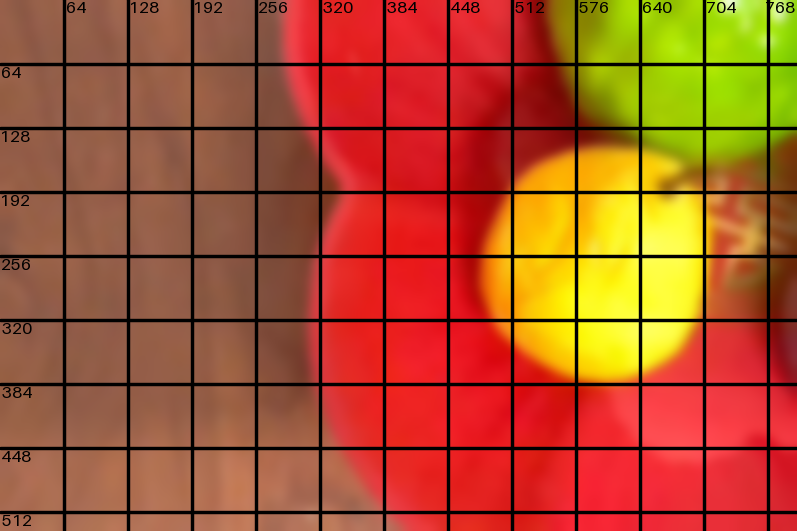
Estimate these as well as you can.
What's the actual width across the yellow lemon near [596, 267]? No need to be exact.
Approx. 51 millimeters
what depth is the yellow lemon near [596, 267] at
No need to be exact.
Approx. 179 millimeters
